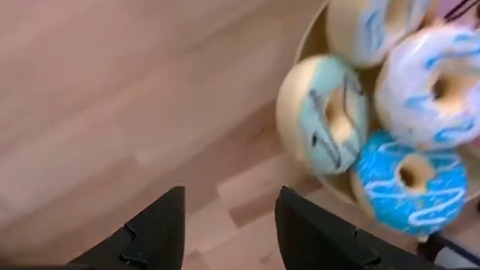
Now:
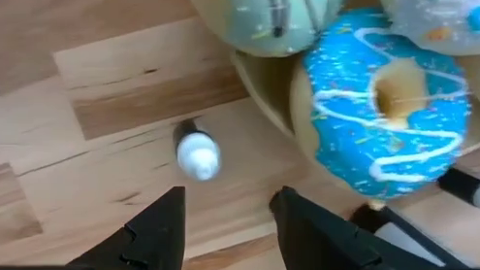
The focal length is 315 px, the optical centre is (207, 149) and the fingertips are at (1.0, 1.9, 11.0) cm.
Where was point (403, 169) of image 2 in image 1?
[429, 216]
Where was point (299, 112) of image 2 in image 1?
[357, 192]
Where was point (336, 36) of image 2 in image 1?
[367, 153]
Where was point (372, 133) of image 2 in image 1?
[404, 200]
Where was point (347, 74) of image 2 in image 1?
[380, 172]
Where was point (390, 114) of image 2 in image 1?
[413, 185]
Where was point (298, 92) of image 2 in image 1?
[355, 183]
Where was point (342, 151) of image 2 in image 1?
[389, 213]
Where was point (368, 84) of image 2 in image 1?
[393, 174]
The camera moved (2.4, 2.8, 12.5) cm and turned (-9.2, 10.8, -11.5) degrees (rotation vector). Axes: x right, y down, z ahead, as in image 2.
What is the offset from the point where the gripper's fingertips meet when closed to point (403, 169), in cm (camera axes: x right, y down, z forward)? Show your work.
Match in image 1: (429, 216)
Lens distortion: small
Without the rotation = (429, 216) rotated by (9.2, -10.8, 11.5) degrees = (335, 193)
Shift in x = 335 − 403 = -68 px
Pixels from centre = 335 − 207 = 128 px
Depth = (focal length × move right − pixels from centre × move ahead) ÷ shift = (315 × 2.4 − 128 × 12.5) ÷ (-68) = (756 − 1600) ÷ (-68) = -844 ÷ (-68) = 12.4 cm
Right of the camera = (x − centre x) × depth ÷ focal length = (403 − 207) × 12.4 ÷ 315 = 7.7 cm
Down from the camera = (y − centre y) × depth ÷ focal length = (169 − 149) × 12.4 ÷ 315 = 0.8 cm
Offset = (right, down, depth) − fingertips = (7.7, 0.8, 12.4) − (1.0, 1.9, 11.0) = (6.7, -1.1, 1.4) cm
Between the fingers? no
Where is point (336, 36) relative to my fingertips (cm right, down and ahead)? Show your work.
Match in image 1: (367, 153)
Lens distortion: small
Without the rotation = (367, 153) rotated by (9.2, -10.8, 11.5) degrees = (300, 128)
Shift in y = 128 − 36 = 92 px
Pixels from centre = 128 − 149 = -21 px
Depth = (focal length × move down − pixels from centre × move ahead) ÷ shift = (315 × 2.8 − (-21) × 12.5) ÷ 92 = (882 − (-262.5)) ÷ 92 = 1144.5 ÷ 92 = 12.4 cm
Right of the camera = (x − centre x) × depth ÷ focal length = (336 − 207) × 12.4 ÷ 315 = 5.1 cm
Down from the camera = (y − centre y) × depth ÷ focal length = (36 − 149) × 12.4 ÷ 315 = -4.4 cm
Offset = (right, down, depth) − fingertips = (5.1, -4.4, 12.4) − (1.0, 1.9, 11.0) = (4.1, -6.3, 1.4) cm
Between the fingers? no
